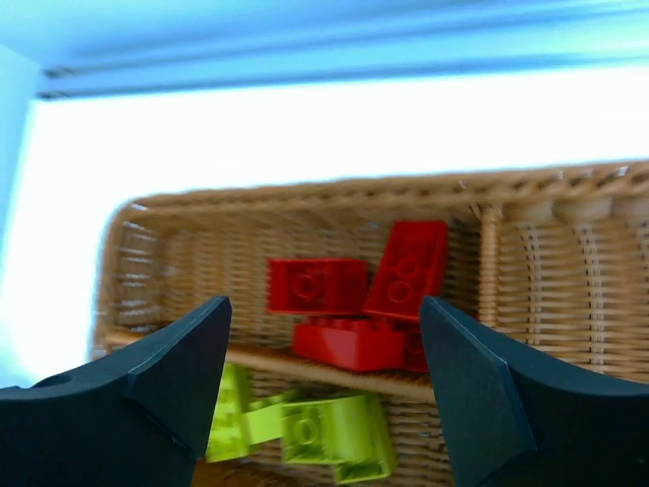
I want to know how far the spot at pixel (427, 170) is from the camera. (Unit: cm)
approx. 26.2 centimetres
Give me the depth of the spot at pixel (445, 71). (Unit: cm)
approx. 26.5 centimetres
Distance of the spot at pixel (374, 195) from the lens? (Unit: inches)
approx. 8.4 inches
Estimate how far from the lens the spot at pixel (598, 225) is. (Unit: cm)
approx. 21.0 centimetres
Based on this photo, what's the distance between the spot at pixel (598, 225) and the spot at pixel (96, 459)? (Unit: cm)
approx. 23.7 centimetres
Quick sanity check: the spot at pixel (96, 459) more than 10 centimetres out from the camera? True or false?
false
